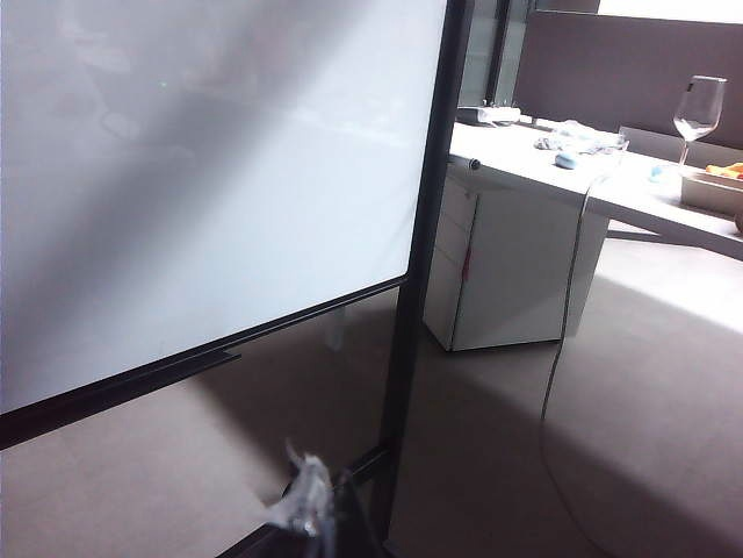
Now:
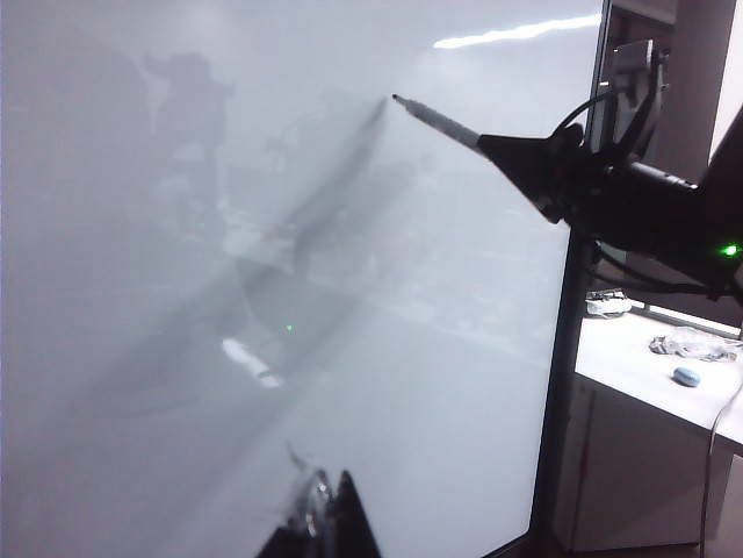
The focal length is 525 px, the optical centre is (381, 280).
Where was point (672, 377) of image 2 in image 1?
[553, 163]
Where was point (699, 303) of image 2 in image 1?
[583, 111]
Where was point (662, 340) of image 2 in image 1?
[546, 139]
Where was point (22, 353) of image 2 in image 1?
out of view
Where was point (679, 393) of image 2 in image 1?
[557, 172]
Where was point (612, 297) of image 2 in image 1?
[501, 105]
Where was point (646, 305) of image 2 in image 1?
[533, 119]
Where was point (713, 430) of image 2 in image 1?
[587, 194]
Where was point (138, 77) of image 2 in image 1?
out of view
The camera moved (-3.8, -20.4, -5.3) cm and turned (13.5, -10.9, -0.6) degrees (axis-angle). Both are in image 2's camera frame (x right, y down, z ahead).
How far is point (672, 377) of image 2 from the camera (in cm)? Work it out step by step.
In image 1: (553, 163)
Lens distortion: small
Without the rotation = (553, 163) rotated by (-13.5, 10.9, 0.6) degrees = (667, 287)
Parallax in y = 287 − 377 = -90 px
Pixels from centre = 287 − 280 = 7 px
Depth = (focal length × move down − pixels from centre × move ahead) / parallax = (525 × (-20.4) − 7 × (-5.3)) / (-90) = (-10710 − (-37.1)) / (-90) = -10672.9 / (-90) = 118.6 cm
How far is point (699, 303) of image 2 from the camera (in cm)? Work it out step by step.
In image 1: (583, 111)
Lens distortion: small
Without the rotation = (583, 111) rotated by (-13.5, 10.9, 0.6) degrees = (696, 234)
Parallax in y = 234 − 303 = -69 px
Pixels from centre = 234 − 280 = -46 px
Depth = (focal length × move down − pixels from centre × move ahead) / parallax = (525 × (-20.4) − (-46) × (-5.3)) / (-69) = (-10710 − 243.8) / (-69) = -10953.8 / (-69) = 158.8 cm
